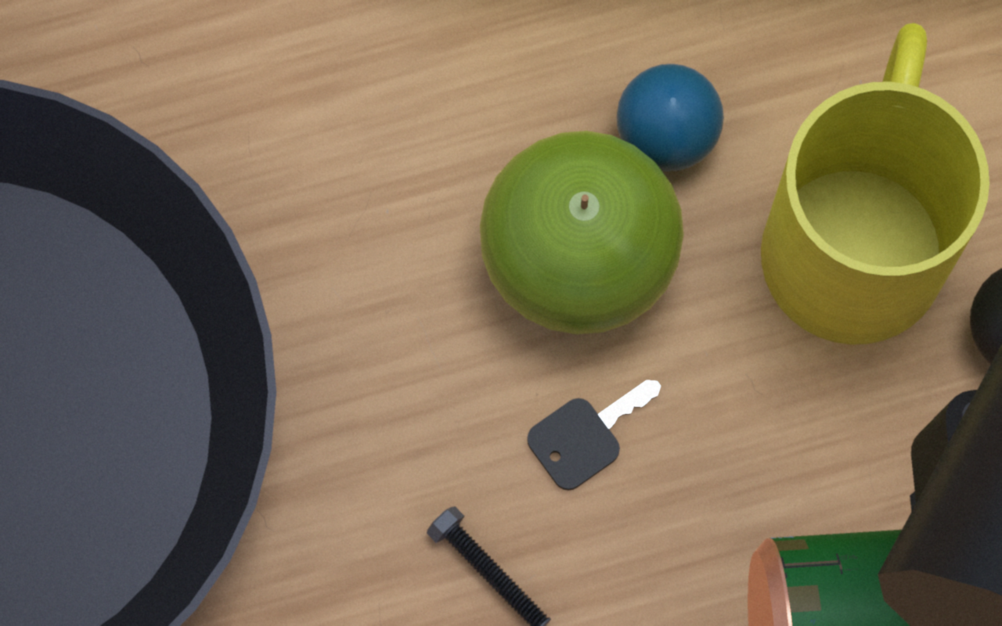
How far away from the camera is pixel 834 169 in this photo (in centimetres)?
106.4

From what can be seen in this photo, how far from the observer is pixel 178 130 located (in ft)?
3.534

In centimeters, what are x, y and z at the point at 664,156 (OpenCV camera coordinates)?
(6.0, -5.7, 104.5)

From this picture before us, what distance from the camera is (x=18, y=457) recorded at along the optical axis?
104.2cm

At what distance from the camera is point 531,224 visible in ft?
3.286

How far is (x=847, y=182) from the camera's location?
106.8 centimetres

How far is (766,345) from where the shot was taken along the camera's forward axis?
41.60 inches

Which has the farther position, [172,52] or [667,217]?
[172,52]

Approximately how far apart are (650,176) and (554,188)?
37mm

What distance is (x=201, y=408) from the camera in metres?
1.046

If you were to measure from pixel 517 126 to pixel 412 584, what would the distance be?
0.179m

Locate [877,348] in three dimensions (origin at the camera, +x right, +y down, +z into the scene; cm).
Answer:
(14.0, 1.3, 105.6)

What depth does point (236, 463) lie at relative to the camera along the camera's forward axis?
101.7 centimetres

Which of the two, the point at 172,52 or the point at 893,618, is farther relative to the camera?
the point at 172,52

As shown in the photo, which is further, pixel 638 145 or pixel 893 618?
pixel 638 145

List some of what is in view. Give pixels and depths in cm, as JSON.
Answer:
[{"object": "bolt", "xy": [484, 565], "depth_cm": 102.7}, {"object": "mug", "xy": [874, 205], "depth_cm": 106.6}]

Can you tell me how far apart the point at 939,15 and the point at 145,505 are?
35.4 centimetres

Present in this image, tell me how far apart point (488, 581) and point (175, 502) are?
0.386 ft
